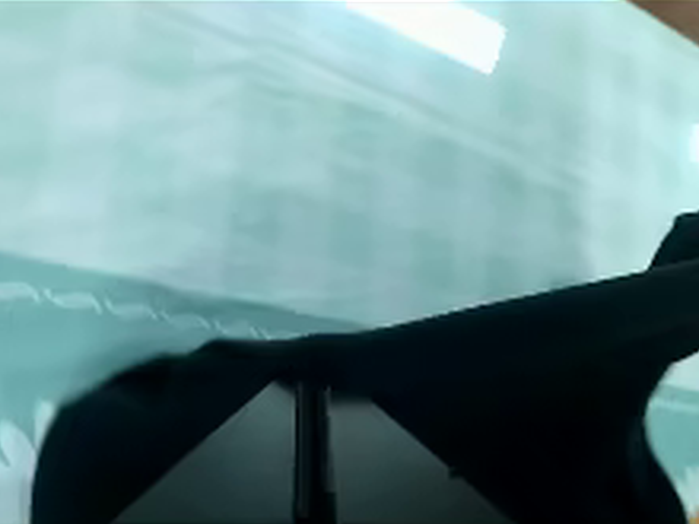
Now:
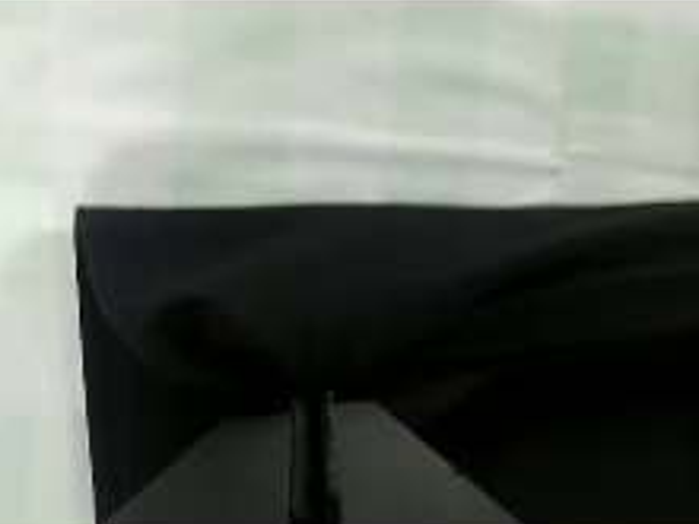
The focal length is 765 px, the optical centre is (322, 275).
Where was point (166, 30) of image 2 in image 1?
out of view
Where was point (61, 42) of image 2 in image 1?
out of view
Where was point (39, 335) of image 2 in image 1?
out of view
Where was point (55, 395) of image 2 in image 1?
out of view
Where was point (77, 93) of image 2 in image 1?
out of view
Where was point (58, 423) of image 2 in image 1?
out of view
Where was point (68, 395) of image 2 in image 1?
out of view
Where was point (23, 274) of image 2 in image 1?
out of view
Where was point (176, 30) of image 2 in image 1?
out of view
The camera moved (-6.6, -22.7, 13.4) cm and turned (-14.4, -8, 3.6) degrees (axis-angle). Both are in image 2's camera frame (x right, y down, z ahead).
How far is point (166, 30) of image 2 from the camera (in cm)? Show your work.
Match in image 1: out of view, so can't triangulate
Estimated depth: about 24.2 cm
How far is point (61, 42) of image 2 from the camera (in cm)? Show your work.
Match in image 1: out of view, so can't triangulate
Estimated depth: about 23.0 cm
